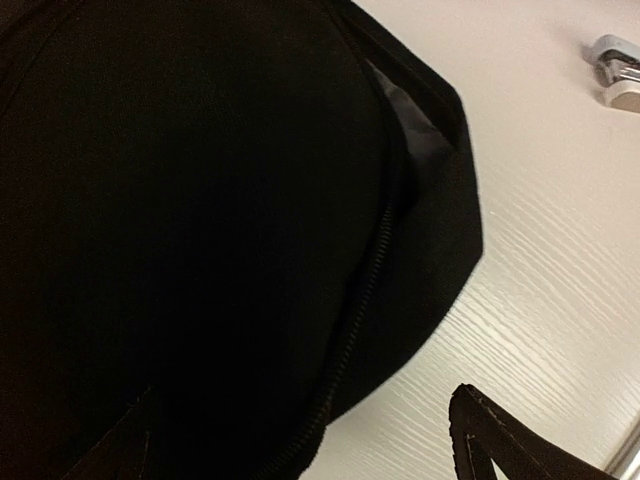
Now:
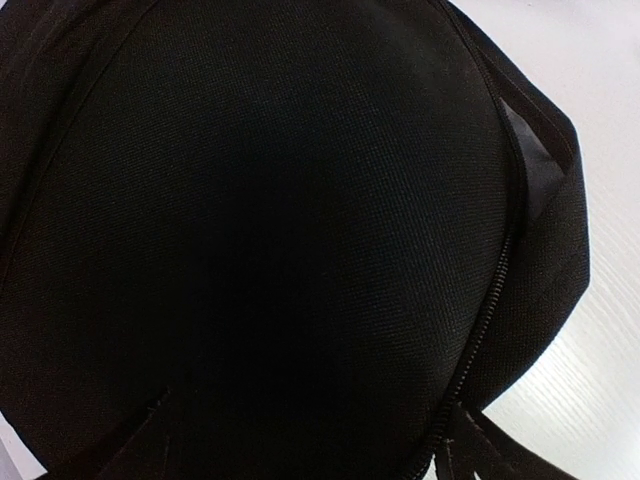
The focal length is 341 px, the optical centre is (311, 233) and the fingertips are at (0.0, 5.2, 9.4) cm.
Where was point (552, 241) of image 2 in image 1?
[440, 213]
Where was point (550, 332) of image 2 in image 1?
[444, 305]
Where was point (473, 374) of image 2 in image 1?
[363, 347]
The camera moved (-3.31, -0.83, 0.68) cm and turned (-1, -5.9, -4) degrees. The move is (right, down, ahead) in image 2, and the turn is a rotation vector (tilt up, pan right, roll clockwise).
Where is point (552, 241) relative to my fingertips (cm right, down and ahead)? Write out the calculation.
Match in image 1: (440, 213)
Lens distortion: too large to triangulate
Depth by eye ≈ 10.2 cm
Right of the camera ≈ 8.7 cm
Down from the camera ≈ 0.3 cm
Offset = (right, down, depth) − fingertips = (8.7, 0.3, 10.2) − (0.0, 5.2, 9.4) = (8.7, -4.9, 0.8) cm
Between the fingers? no
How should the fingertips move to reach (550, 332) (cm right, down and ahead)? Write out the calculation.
Match in image 1: (444, 305)
Lens distortion: too large to triangulate
Depth by eye ≈ 9.8 cm
Right of the camera ≈ 8.6 cm
Down from the camera ≈ 3.5 cm
Offset = (right, down, depth) − fingertips = (8.6, 3.5, 9.8) − (0.0, 5.2, 9.4) = (8.6, -1.7, 0.4) cm
Between the fingers? no
